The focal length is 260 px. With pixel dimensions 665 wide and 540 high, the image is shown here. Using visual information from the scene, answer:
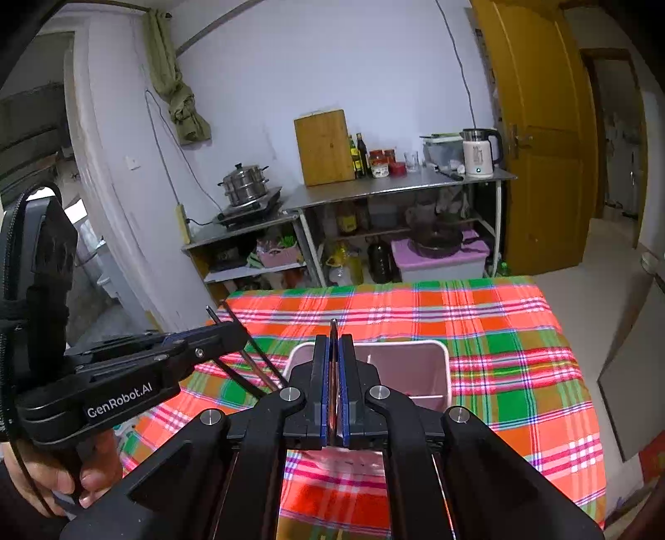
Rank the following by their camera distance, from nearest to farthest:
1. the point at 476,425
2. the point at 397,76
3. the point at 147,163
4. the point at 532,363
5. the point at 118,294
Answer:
1. the point at 476,425
2. the point at 532,363
3. the point at 147,163
4. the point at 397,76
5. the point at 118,294

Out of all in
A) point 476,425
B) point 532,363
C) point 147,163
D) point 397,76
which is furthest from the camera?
point 397,76

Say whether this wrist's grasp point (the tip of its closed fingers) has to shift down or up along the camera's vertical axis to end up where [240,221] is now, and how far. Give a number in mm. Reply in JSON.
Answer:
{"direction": "up", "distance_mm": 341}

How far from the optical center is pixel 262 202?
125.3 centimetres

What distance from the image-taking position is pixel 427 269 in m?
1.265

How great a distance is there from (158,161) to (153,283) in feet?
2.263

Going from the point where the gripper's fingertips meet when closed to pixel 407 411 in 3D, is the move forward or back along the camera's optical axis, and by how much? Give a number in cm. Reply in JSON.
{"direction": "back", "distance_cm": 6.0}

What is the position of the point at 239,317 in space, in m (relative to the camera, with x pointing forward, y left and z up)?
(0.575, 0.215, -0.090)

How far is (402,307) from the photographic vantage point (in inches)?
18.54

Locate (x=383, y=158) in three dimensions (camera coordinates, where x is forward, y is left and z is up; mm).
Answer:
(1369, -314, 713)

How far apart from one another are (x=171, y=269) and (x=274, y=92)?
123.0cm

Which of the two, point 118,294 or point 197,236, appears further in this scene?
point 118,294

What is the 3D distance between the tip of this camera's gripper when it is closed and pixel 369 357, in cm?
12.6

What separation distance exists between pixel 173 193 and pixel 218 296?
73.9cm

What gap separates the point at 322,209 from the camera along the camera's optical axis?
4.884 ft

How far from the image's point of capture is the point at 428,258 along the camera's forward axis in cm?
127.3

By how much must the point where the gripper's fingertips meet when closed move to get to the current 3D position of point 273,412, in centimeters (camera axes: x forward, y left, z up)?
(-5.9, 1.9, -0.5)

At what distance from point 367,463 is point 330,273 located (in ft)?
4.496

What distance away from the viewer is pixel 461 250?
124.4cm

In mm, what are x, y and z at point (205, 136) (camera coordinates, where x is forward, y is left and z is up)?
(1370, 836, 950)

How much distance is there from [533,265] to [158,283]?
228.6 cm

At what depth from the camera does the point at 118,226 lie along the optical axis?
921 mm

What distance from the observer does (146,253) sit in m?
1.072

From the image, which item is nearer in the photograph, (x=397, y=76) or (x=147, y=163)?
(x=147, y=163)

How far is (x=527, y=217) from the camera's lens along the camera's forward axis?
1133mm

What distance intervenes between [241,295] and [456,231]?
45.65 inches
